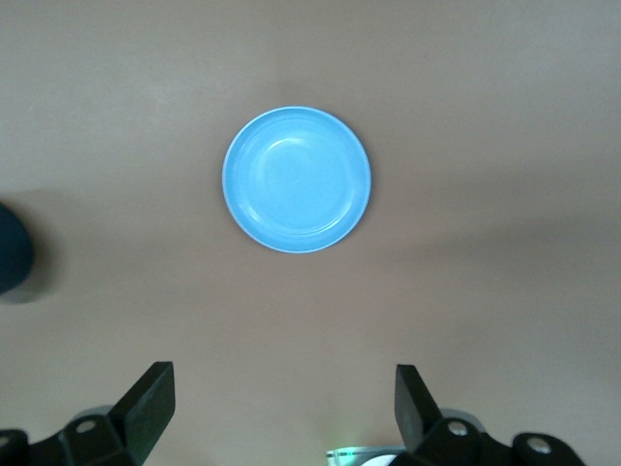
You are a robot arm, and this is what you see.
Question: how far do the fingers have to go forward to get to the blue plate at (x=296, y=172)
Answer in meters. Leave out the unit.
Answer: 0.368

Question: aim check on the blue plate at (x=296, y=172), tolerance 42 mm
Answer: no

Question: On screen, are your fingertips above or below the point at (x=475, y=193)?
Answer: below

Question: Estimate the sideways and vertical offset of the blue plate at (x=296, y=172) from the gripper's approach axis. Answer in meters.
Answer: left by 0.008; up by 0.103

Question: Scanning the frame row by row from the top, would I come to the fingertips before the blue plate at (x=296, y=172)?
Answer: no

